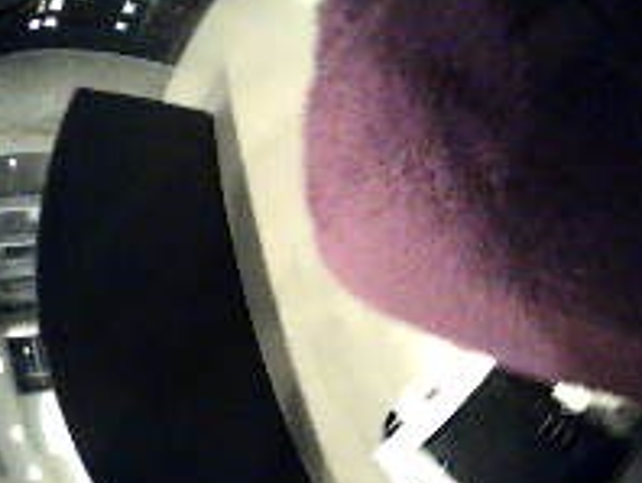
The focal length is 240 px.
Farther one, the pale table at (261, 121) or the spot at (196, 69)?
spot at (196, 69)

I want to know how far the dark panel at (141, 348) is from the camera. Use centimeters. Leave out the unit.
11.5

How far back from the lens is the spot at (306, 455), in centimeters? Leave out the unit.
14.4

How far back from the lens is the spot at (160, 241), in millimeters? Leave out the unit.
149

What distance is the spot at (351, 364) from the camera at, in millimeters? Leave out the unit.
115

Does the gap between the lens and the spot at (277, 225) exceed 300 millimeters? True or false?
false

